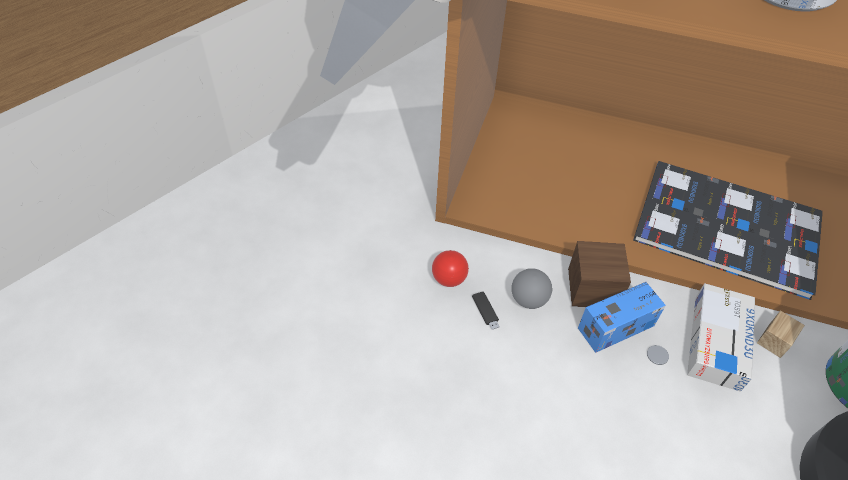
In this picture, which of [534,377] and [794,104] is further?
[794,104]

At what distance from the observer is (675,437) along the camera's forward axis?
583 millimetres

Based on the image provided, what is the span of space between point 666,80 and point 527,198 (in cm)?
20.9

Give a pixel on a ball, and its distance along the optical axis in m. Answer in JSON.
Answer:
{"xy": [531, 288], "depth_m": 0.634}

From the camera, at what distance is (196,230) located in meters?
0.712

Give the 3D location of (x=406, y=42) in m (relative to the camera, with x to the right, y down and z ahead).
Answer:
(-0.026, -0.289, 0.982)

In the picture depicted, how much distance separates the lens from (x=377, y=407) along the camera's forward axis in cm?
59.2

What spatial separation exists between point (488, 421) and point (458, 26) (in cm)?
33.5

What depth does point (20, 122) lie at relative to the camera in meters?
0.629

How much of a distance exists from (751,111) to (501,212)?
306 millimetres

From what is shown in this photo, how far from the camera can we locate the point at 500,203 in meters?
0.734

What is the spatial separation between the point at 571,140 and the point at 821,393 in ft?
1.216

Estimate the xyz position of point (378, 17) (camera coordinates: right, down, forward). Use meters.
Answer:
(-0.017, -0.083, 0.251)

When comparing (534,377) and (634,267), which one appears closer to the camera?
(534,377)

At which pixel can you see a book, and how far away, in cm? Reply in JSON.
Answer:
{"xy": [732, 229], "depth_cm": 70.8}

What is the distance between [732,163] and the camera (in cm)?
78.3

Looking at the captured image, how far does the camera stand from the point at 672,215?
0.718 meters

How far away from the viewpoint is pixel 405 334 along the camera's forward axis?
2.098 feet
